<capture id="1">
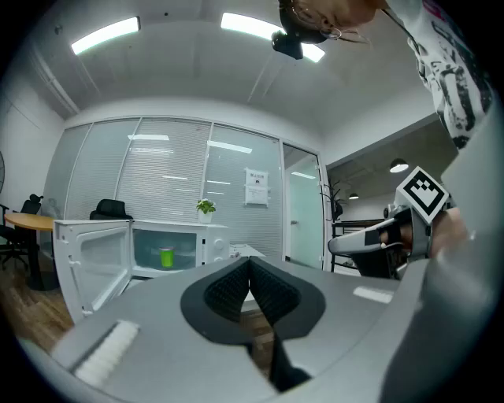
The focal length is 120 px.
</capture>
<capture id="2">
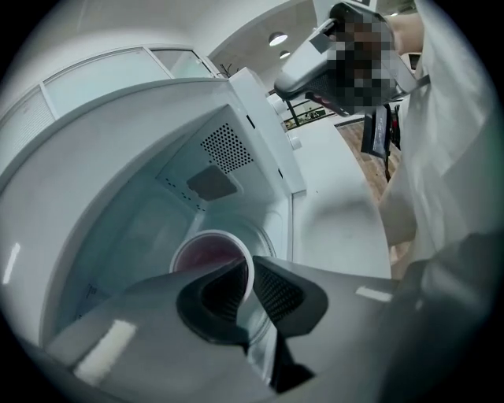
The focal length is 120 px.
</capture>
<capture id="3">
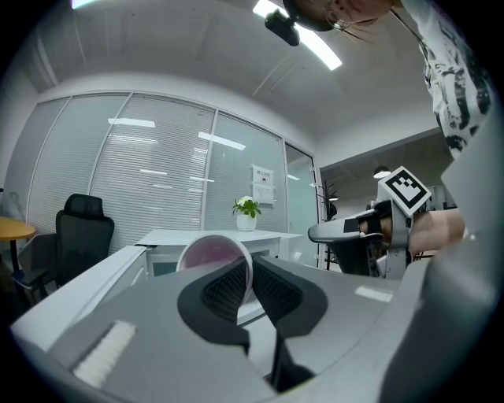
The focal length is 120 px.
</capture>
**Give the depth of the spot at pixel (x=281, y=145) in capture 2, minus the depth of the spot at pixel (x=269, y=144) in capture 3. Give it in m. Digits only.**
-1.44

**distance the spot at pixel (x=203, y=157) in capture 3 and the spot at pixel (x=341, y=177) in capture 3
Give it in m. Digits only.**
3.10

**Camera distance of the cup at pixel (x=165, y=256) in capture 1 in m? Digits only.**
0.44

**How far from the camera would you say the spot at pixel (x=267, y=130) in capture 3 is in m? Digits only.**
1.63

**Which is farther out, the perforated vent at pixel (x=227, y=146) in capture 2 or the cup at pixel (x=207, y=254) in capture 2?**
perforated vent

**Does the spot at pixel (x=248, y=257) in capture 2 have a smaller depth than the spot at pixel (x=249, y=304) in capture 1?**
yes

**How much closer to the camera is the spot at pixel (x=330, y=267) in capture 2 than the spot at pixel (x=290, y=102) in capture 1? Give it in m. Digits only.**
1.86

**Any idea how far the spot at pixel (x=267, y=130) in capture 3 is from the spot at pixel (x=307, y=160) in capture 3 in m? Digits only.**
1.11

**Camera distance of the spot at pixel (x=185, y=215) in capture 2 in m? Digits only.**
0.32

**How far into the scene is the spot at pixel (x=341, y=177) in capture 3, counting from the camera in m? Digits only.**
2.50

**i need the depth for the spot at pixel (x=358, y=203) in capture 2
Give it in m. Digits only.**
0.17

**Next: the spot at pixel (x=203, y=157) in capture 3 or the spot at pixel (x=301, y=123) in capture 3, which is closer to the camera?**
spot at pixel (x=203, y=157) in capture 3

